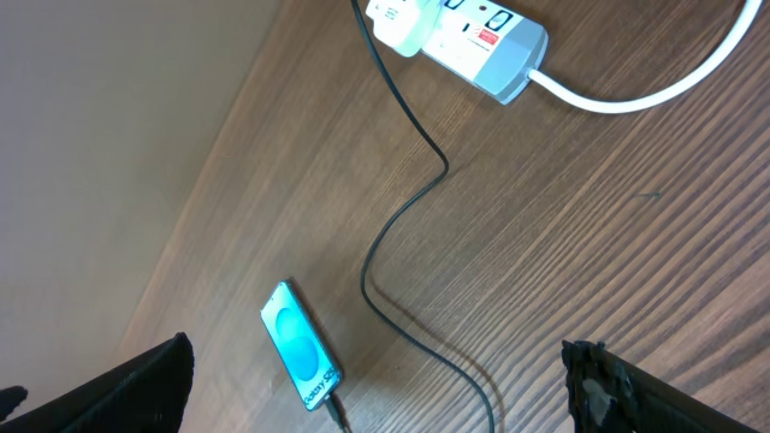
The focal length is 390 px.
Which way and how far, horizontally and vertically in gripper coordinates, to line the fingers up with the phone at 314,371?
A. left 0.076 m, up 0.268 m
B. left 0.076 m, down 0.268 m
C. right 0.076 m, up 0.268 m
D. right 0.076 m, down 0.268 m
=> B
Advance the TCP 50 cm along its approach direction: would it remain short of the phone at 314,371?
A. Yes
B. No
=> B
